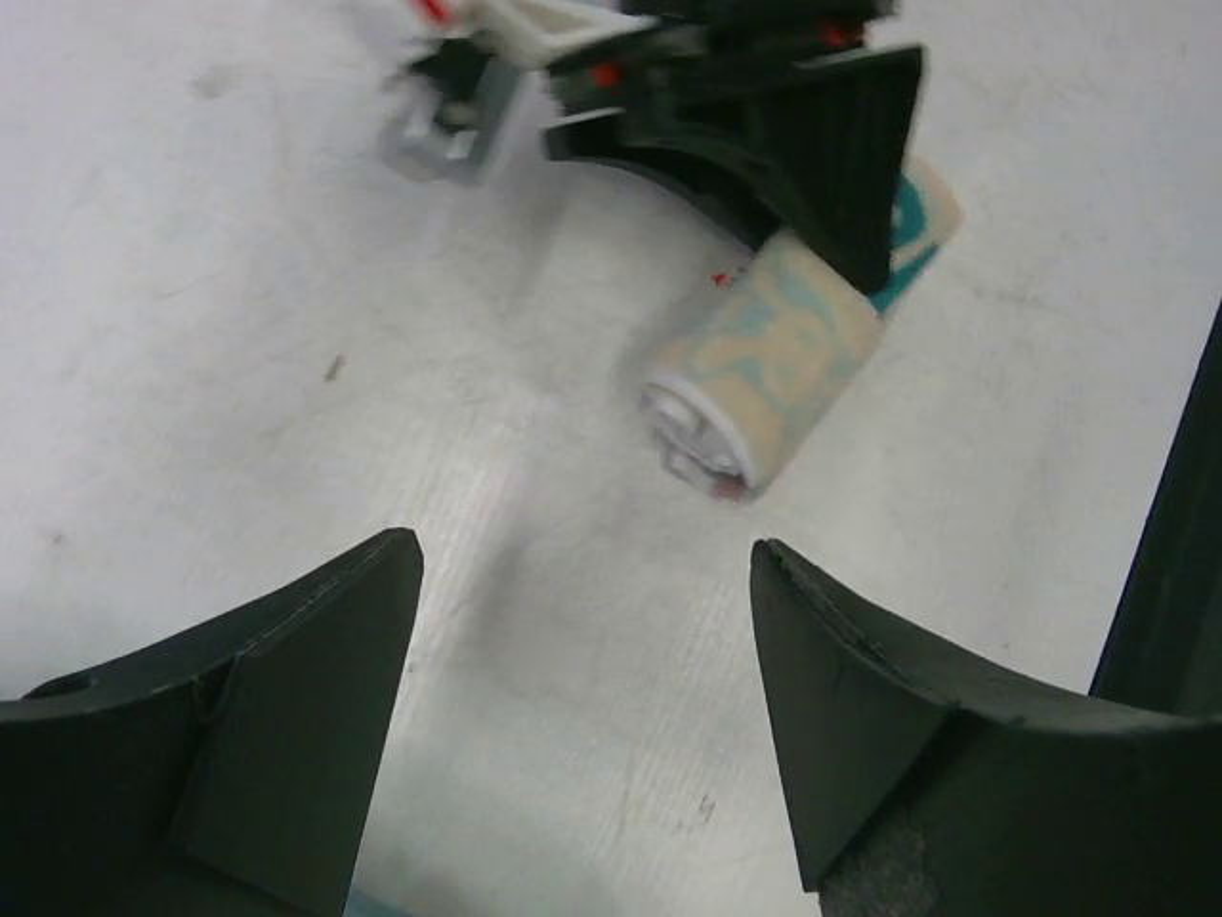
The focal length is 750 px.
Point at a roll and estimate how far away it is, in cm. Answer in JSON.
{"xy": [739, 390], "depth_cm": 25.7}
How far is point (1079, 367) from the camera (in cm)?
33.5
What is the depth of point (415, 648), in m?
0.30
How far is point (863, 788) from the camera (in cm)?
8.4
